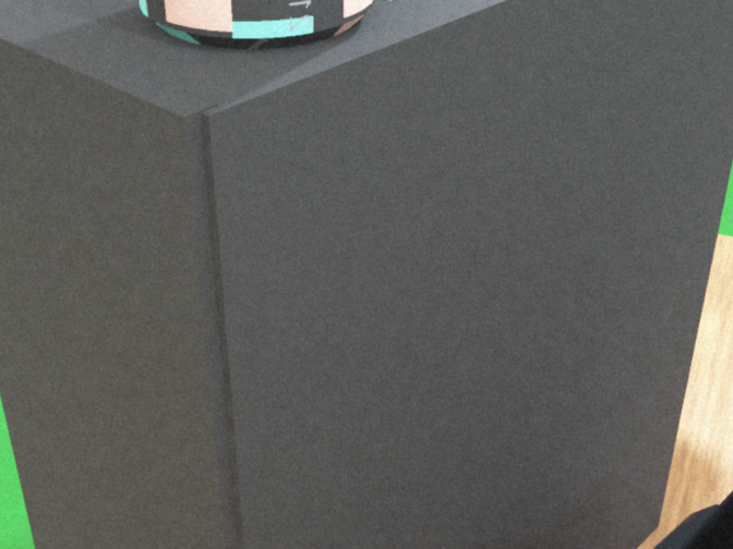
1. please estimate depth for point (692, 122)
58.5cm
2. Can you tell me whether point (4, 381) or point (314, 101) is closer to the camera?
point (314, 101)
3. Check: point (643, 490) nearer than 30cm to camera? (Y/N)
N
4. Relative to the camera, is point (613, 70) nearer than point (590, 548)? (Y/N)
Y
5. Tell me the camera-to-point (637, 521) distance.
77.0cm
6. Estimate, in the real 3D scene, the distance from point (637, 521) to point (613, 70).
39.3cm
